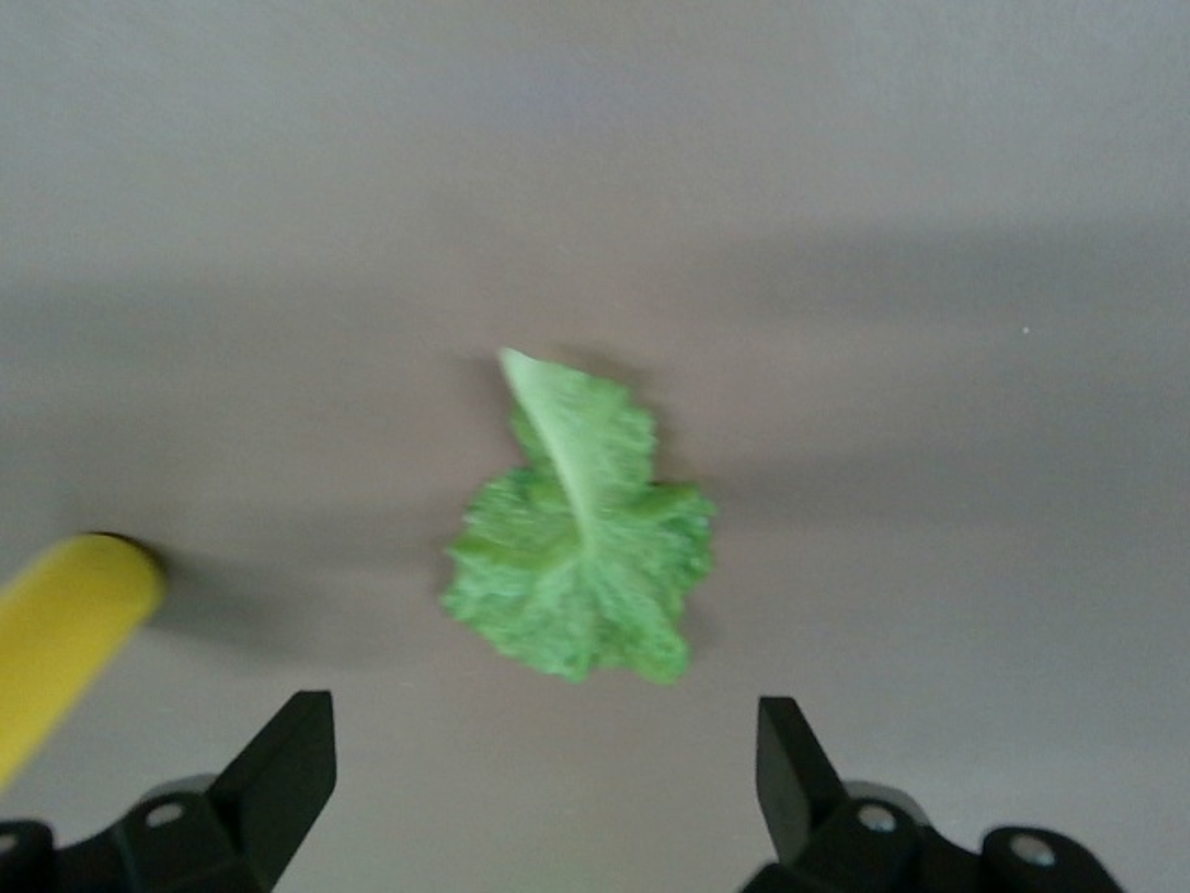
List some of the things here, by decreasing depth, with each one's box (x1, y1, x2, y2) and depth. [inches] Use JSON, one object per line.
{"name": "green lettuce leaf", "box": [443, 350, 714, 683], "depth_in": 11.6}
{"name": "yellow cylinder", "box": [0, 534, 165, 793], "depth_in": 10.5}

